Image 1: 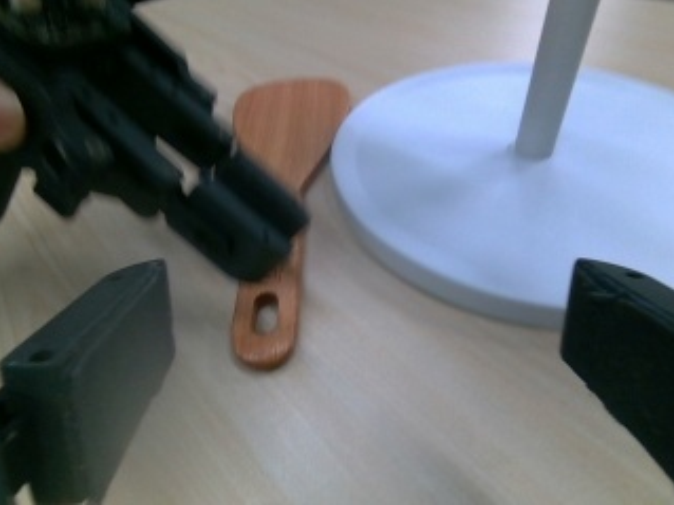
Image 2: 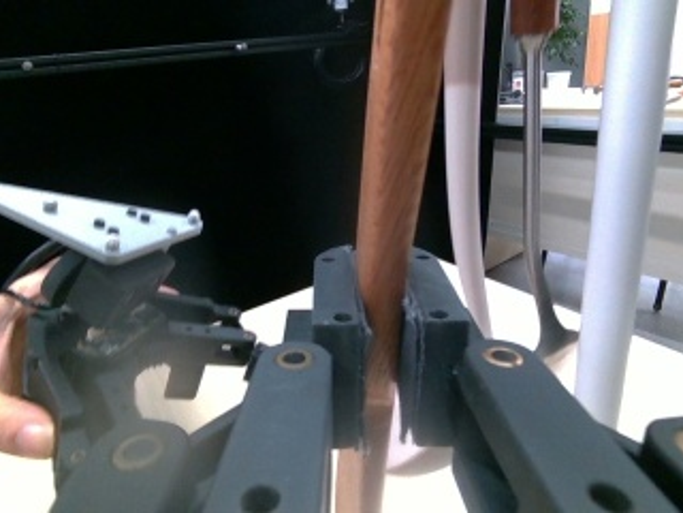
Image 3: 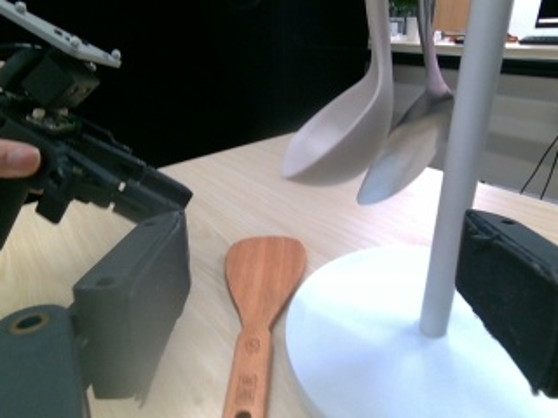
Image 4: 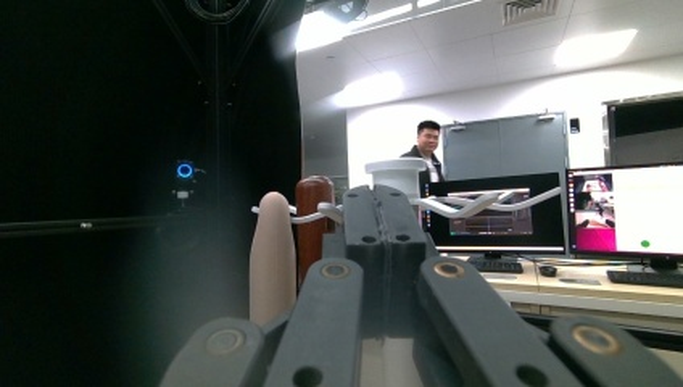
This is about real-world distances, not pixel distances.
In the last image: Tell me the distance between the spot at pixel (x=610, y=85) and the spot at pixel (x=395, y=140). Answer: roughly 239.2 cm
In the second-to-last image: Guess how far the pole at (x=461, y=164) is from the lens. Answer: I'd estimate 19.6 cm.
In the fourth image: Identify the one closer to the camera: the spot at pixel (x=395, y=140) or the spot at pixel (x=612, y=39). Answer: The nearer one is the spot at pixel (x=612, y=39).
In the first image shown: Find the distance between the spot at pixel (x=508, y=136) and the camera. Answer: Maybe 24.2 cm.
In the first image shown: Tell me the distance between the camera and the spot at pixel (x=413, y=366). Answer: It's 16.1 cm away.
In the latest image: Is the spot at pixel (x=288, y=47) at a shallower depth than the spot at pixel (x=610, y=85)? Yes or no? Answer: yes
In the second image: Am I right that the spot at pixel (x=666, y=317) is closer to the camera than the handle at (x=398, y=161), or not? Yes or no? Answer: no
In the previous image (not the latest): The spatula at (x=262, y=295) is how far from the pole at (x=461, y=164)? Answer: Straight line: 18.0 cm.
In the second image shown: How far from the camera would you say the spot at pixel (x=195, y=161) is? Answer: The spot at pixel (x=195, y=161) sits about 128.2 cm away.
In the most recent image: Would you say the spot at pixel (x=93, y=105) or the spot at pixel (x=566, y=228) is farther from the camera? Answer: Looks like the spot at pixel (x=566, y=228).
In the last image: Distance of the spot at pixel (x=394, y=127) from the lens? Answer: Roughly 464.7 cm.
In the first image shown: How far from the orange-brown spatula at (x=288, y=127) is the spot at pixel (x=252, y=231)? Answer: About 13.8 cm apart.
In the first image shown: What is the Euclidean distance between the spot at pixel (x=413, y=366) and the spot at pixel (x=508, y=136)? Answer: Roughly 14.4 cm.
